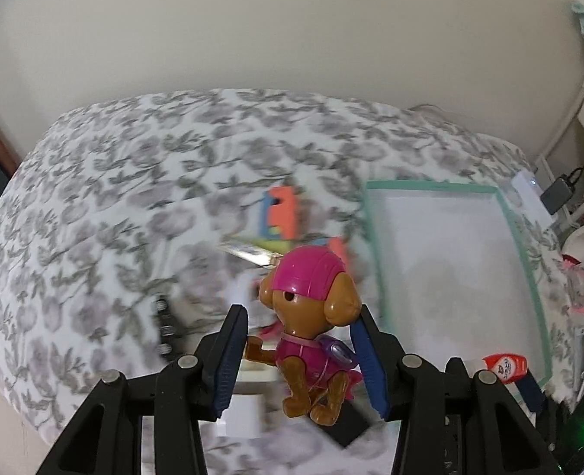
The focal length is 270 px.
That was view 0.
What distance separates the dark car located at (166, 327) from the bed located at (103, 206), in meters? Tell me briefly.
Straight line: 0.245 m.
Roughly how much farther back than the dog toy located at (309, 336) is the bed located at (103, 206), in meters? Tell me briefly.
Looks like 0.227 m.
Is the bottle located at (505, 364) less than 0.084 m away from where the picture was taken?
no
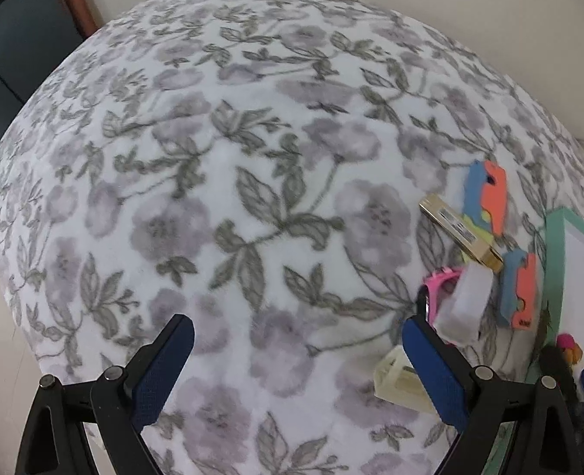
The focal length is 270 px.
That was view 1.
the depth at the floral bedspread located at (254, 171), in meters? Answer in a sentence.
The camera is 0.211 m from the floral bedspread located at (254, 171).
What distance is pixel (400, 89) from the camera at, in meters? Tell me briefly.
Estimated at 0.239 m.
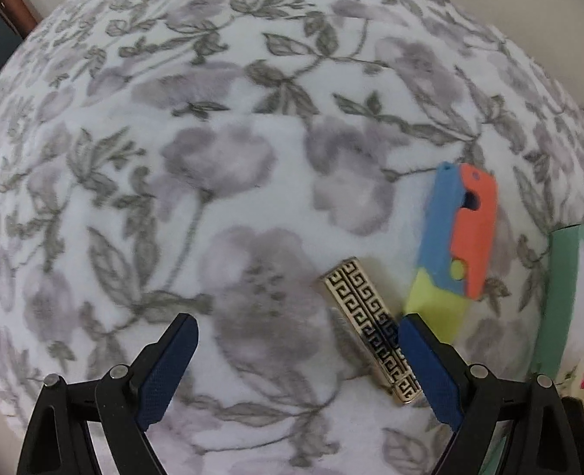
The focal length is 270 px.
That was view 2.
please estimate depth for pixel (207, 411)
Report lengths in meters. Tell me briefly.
Approximately 0.119 m.
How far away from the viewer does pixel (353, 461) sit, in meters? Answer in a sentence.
The depth is 0.114 m.
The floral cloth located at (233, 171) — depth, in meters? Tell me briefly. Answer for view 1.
0.211 m or so.
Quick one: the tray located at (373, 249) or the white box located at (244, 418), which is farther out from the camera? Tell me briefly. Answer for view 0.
Looks like the tray.
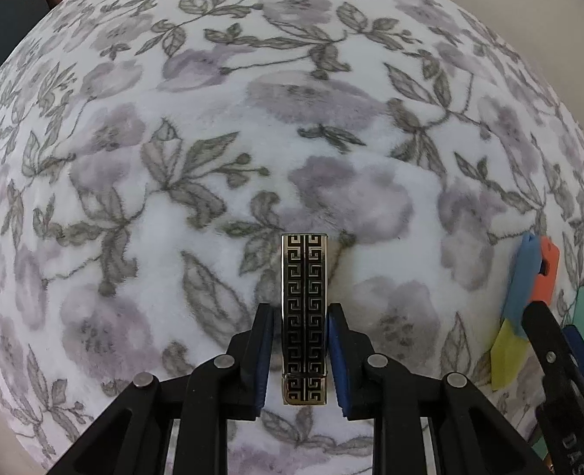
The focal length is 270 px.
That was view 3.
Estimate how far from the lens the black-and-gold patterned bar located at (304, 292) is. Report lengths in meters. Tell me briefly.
About 0.114 m.
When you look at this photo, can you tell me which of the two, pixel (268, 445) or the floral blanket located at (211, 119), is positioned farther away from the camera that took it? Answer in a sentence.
My answer is the floral blanket located at (211, 119).
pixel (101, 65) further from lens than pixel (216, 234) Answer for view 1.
yes
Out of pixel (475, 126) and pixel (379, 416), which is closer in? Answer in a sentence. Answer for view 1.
Pixel (379, 416) is closer to the camera.
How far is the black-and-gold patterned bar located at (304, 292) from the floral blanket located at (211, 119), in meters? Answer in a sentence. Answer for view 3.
My estimate is 0.110 m.
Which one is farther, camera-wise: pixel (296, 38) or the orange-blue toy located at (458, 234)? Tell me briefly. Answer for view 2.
Pixel (296, 38).
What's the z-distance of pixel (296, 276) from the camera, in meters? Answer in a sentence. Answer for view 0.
It's about 0.109 m away.
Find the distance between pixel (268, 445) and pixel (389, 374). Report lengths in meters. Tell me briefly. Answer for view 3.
Just about 0.097 m.
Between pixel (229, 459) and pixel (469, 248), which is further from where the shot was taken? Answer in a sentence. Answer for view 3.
That would be pixel (469, 248).
